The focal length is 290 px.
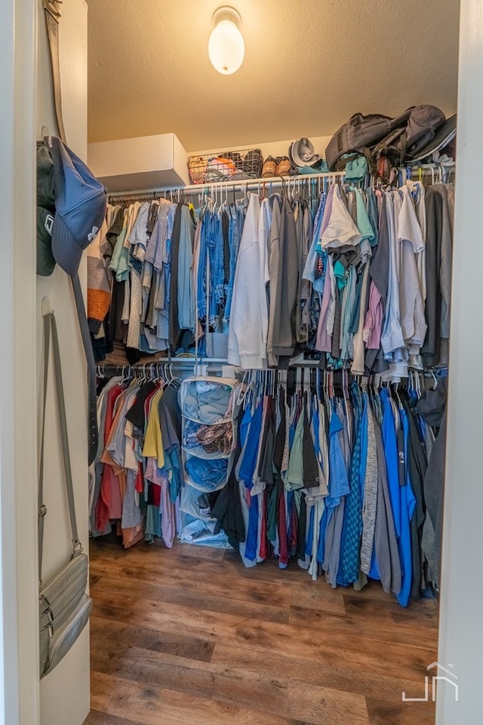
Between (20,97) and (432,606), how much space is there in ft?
7.51

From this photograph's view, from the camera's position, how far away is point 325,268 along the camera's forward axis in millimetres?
1367

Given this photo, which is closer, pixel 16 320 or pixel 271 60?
pixel 16 320

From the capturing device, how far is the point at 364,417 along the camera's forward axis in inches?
58.6

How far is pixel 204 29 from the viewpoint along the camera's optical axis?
1232 mm

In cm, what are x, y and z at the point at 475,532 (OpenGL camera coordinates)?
(33, -24, -40)

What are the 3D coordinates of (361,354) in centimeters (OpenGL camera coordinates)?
(56, 4, -135)

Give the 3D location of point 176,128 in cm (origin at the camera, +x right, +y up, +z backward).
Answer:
(-41, 147, -182)

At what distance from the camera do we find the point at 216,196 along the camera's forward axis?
1754 millimetres

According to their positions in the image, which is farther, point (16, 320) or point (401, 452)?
point (401, 452)

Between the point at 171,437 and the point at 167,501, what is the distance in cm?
43

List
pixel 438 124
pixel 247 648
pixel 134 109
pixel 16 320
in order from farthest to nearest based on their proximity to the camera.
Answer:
pixel 134 109
pixel 438 124
pixel 247 648
pixel 16 320

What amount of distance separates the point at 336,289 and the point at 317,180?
0.68 metres

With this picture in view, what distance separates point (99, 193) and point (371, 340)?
1179 millimetres

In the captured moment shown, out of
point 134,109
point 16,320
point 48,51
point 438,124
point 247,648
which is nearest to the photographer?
point 16,320

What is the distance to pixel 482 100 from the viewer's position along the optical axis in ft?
1.29

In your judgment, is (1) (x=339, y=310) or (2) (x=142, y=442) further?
(2) (x=142, y=442)

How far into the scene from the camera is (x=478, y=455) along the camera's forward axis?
401 mm

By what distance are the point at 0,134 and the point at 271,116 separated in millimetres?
1693

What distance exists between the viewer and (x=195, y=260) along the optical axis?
5.26 feet

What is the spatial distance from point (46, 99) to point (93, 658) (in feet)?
6.05

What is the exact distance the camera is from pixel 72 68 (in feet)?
2.67

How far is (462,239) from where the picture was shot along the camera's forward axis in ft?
1.43
